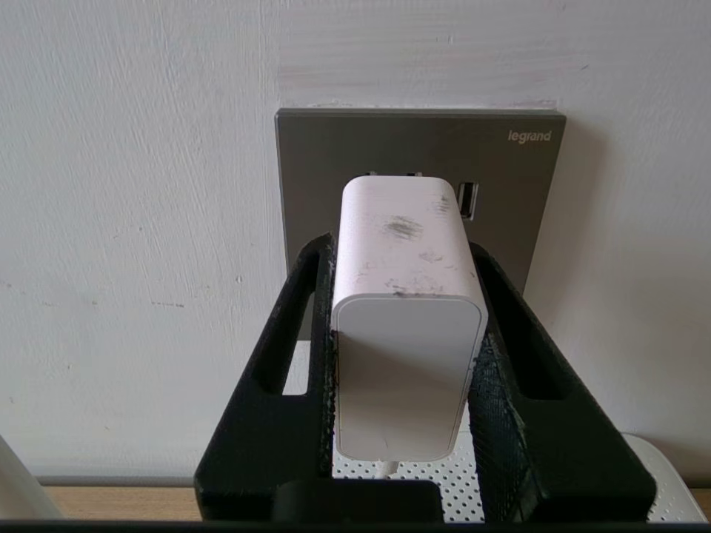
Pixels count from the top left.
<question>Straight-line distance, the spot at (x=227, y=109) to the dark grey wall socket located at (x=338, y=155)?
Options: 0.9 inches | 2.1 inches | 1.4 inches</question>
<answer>1.4 inches</answer>
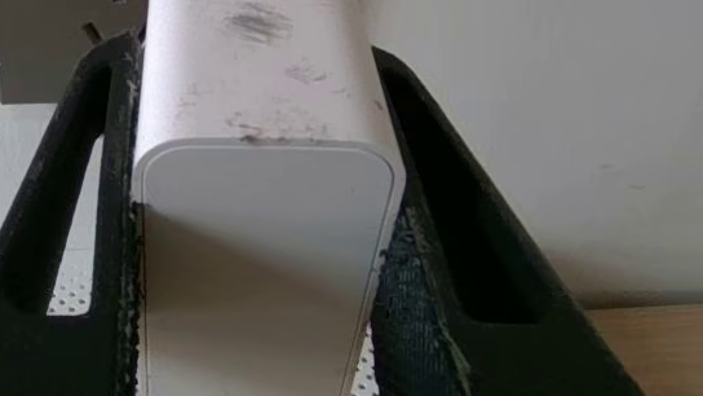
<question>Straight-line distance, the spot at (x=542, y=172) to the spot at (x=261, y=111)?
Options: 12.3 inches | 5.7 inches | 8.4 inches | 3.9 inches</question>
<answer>8.4 inches</answer>
